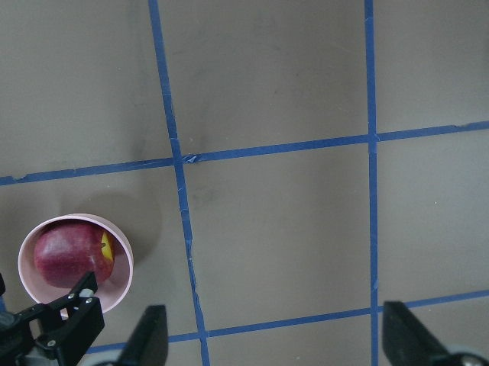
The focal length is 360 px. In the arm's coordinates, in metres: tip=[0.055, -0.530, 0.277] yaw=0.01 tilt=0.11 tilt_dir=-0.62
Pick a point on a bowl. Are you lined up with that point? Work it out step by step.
Bowl: pixel (112, 290)
Spot straight below the gripper: (238, 194)
Offset right in the image ≈ -0.149 m
Offset up in the image ≈ -0.101 m
Image right, in the arm's axes = (cos(yaw), sin(yaw)) = (cos(0.01), sin(0.01)) = (1.000, 0.010)
Image up, in the arm's axes = (-sin(yaw), cos(yaw)) = (-0.010, 1.000)
Move = offset right × image right + offset up × image up = -0.149 × (1.000, 0.010) + (-0.101) × (-0.010, 1.000) = (-0.148, -0.102) m
Target = tip + move = (0.055, -0.530) + (-0.148, -0.102) = (-0.093, -0.632) m
Length of the move = √((-0.148)² + (-0.102)²) = 0.180 m
Lined up (within 0.02 m)? 0.180 ≥ 0.02, so no
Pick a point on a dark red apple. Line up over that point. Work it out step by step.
Dark red apple: pixel (72, 248)
Spot straight below the gripper: (238, 194)
Offset right in the image ≈ -0.174 m
Offset up in the image ≈ -0.036 m
Image right, in the arm's axes = (cos(yaw), sin(yaw)) = (cos(0.01), sin(0.01)) = (1.000, 0.010)
Image up, in the arm's axes = (-sin(yaw), cos(yaw)) = (-0.010, 1.000)
Move = offset right × image right + offset up × image up = -0.174 × (1.000, 0.010) + (-0.036) × (-0.010, 1.000) = (-0.174, -0.038) m
Target = tip + move = (0.055, -0.530) + (-0.174, -0.038) = (-0.119, -0.568) m
Length of the move = √((-0.174)² + (-0.038)²) = 0.178 m
Lined up before moving (within 0.02 m)? 0.178 ≥ 0.02, so no
